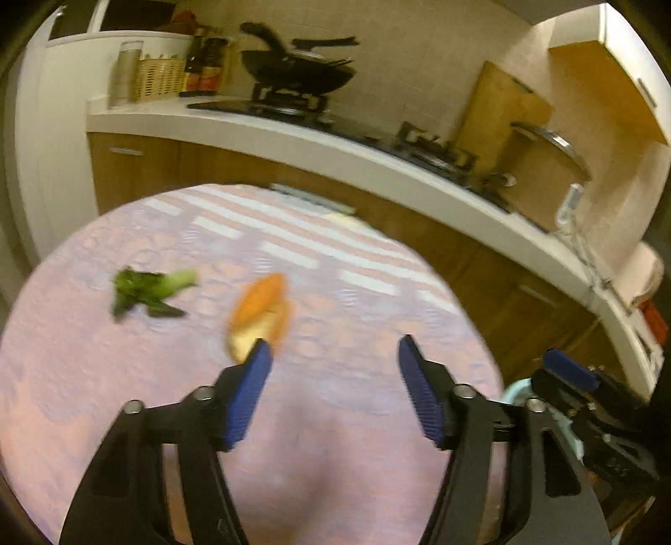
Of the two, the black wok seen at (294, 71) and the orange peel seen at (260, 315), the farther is the black wok.
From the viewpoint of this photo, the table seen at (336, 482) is 14.2 cm away.
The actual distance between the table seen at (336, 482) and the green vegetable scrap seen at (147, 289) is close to 21.8 cm.
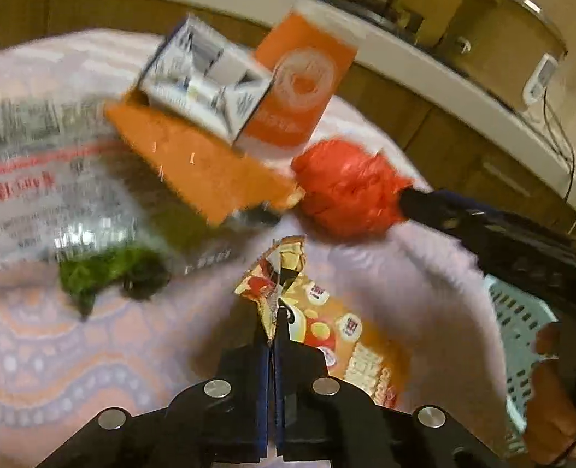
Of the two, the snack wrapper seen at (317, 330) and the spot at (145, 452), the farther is the snack wrapper seen at (317, 330).
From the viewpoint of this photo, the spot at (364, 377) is 14.5 cm away.
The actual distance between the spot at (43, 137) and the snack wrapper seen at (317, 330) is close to 15.9 cm.
